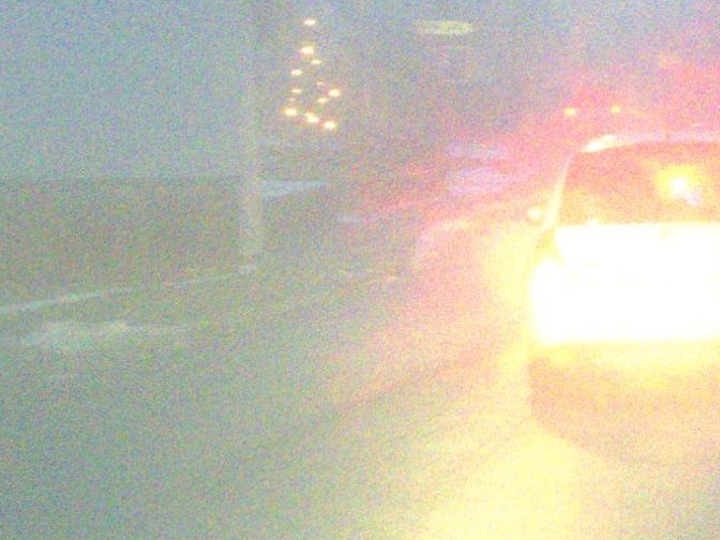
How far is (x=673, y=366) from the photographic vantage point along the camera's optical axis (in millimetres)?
19174

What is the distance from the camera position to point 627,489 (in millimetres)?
19247

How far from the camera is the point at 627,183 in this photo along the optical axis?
19194 millimetres

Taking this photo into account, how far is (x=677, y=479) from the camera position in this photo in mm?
19220

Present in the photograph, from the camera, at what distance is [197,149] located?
33.6 metres

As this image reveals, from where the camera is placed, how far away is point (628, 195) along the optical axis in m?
19.2

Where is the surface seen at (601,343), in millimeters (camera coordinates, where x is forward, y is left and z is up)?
(19282, -1268, -380)

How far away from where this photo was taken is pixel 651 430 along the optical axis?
63.0 ft

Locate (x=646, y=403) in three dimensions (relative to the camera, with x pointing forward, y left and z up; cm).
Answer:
(1917, -149, -69)

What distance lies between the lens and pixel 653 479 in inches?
757

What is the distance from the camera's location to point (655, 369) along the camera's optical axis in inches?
754

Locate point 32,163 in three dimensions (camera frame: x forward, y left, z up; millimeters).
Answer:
(29940, 2674, 865)
